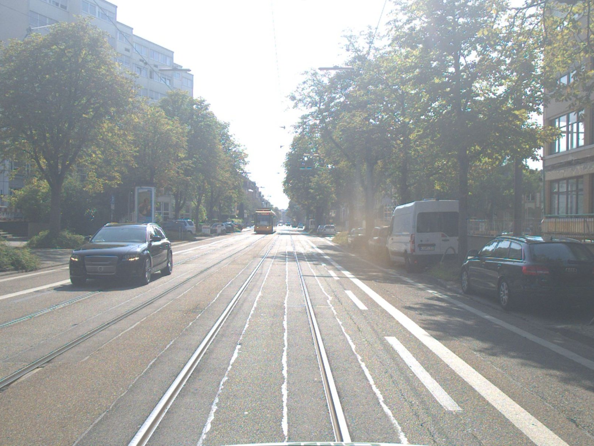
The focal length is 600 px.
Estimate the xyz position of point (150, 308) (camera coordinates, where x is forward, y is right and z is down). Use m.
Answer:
(10.58, -2.58, 1.43)

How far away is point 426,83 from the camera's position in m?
19.6

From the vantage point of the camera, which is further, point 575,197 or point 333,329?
point 575,197

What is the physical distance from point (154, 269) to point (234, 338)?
8058 millimetres

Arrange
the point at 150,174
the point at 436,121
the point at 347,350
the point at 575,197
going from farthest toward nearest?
the point at 150,174, the point at 575,197, the point at 436,121, the point at 347,350

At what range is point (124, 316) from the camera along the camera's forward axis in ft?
32.0

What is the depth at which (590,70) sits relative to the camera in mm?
11269

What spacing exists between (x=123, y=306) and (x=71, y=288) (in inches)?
144

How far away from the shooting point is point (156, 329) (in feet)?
27.8

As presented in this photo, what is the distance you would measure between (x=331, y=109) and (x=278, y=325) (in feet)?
104

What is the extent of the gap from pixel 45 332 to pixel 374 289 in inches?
317

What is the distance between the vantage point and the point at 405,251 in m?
22.3

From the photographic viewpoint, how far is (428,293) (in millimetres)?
14169

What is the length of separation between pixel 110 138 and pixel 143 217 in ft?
42.3

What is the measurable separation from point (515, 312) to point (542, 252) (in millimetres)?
1561

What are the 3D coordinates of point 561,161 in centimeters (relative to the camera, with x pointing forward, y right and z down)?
(4035, 1785, -394)

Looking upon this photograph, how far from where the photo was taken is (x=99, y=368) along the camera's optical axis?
242 inches

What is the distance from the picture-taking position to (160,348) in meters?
7.22

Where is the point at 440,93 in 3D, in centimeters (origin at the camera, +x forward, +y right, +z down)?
(1767, 424, -365)

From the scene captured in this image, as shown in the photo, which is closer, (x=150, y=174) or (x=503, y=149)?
(x=503, y=149)

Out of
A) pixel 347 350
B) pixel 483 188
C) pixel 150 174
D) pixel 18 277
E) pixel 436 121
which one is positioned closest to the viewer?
pixel 347 350

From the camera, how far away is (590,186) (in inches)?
1445

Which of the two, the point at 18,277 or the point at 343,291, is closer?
the point at 343,291
